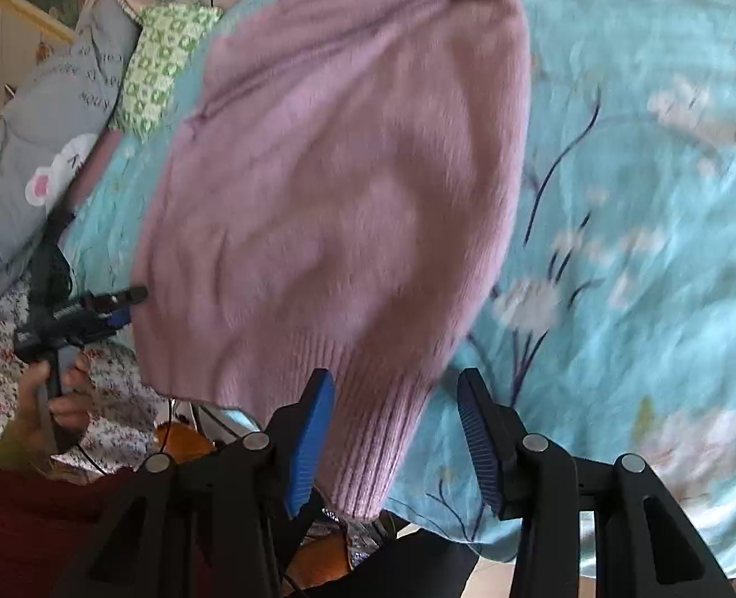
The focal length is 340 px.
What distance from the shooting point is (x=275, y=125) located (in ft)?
0.846

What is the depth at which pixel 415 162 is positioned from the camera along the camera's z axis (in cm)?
15.7

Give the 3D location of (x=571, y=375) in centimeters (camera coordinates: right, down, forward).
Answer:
(7.2, 2.8, 10.5)

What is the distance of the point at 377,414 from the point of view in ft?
0.427

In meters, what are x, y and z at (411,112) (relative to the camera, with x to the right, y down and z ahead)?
(0.022, -0.102, 0.167)

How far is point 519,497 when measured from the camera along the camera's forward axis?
6.2 centimetres

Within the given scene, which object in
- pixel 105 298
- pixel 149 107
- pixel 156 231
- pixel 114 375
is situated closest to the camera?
pixel 105 298

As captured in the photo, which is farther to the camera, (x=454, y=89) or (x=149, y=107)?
(x=149, y=107)

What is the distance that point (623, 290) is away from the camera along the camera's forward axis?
101 mm

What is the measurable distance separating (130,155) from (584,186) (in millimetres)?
910

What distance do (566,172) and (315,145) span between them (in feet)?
0.538

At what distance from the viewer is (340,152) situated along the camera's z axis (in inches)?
7.75

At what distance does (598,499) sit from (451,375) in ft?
0.254

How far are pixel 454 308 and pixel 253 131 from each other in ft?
0.846

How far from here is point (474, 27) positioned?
16.0cm

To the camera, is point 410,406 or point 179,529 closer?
point 179,529

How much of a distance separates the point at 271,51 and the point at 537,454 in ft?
1.464

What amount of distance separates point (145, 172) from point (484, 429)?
0.714m

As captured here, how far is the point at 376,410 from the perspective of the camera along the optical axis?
13.1 cm

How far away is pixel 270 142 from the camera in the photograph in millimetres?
256

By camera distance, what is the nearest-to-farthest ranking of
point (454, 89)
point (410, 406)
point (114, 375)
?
1. point (410, 406)
2. point (454, 89)
3. point (114, 375)

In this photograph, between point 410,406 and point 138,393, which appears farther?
point 138,393

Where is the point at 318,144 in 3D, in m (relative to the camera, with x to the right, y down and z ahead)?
(-0.035, -0.105, 0.217)
